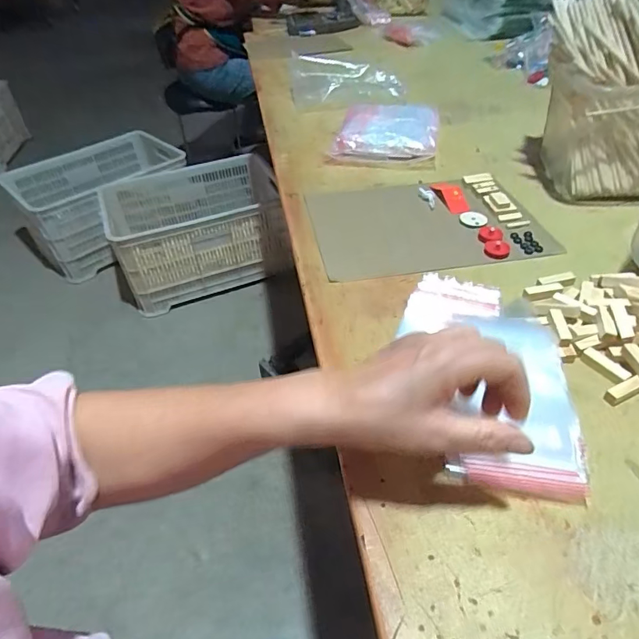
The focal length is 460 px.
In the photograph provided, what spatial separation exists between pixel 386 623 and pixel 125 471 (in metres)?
0.20

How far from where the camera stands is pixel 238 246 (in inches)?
62.81

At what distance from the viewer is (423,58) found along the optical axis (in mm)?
1275

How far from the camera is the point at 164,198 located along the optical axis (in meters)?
1.73

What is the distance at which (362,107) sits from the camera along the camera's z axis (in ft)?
2.68

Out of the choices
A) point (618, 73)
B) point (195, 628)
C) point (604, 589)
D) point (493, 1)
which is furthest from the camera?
point (493, 1)

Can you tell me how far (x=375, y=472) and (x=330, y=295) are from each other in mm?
208

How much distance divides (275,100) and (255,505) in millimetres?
918

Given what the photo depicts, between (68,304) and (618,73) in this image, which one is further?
(68,304)

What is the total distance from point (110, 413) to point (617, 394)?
39.5cm

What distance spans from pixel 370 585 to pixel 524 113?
2.825 feet

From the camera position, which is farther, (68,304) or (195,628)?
(68,304)

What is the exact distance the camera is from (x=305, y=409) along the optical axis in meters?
0.28

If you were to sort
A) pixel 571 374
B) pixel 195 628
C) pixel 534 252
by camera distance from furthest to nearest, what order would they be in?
pixel 195 628 → pixel 534 252 → pixel 571 374

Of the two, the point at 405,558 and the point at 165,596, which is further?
the point at 165,596

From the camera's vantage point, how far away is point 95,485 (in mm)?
320

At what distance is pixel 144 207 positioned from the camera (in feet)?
5.67

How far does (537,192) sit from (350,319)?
0.38 meters

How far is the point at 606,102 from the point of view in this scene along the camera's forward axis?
534mm

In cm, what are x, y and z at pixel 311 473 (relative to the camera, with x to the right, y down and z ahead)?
(-2.0, 37.3, 109.7)

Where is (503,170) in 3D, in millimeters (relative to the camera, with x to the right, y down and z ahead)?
(281, -227, 697)

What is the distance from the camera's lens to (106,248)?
1697 mm

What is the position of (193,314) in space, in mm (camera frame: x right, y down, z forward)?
(-452, -17, 1644)
